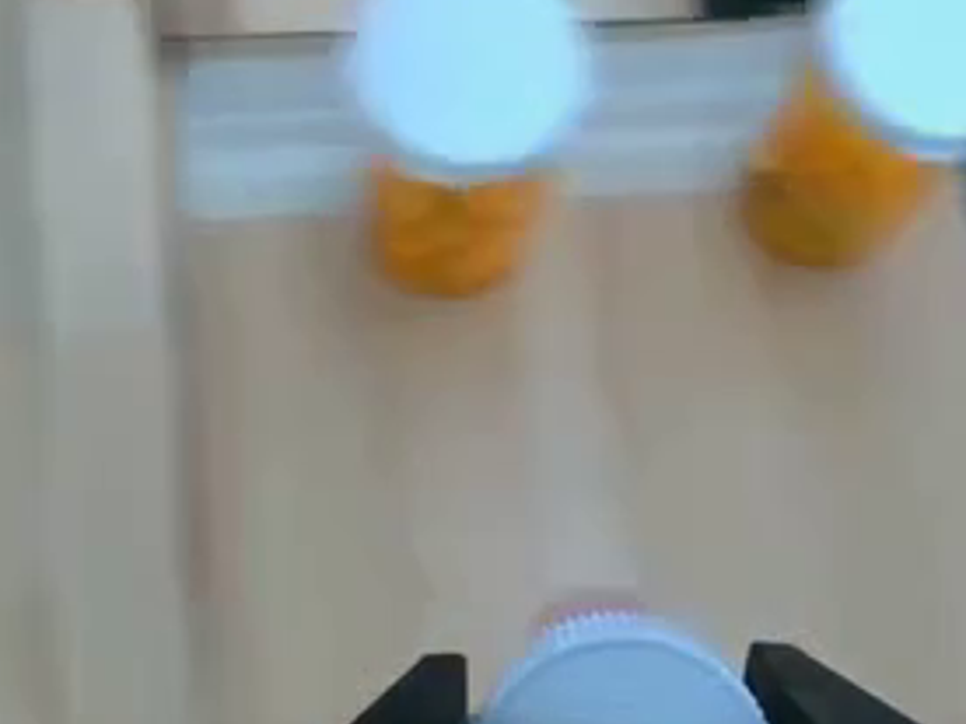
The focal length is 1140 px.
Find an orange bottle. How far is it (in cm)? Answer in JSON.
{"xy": [925, 85], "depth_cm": 21.7}
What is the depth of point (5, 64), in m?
0.433
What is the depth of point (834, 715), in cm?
8.9
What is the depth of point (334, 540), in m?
0.251
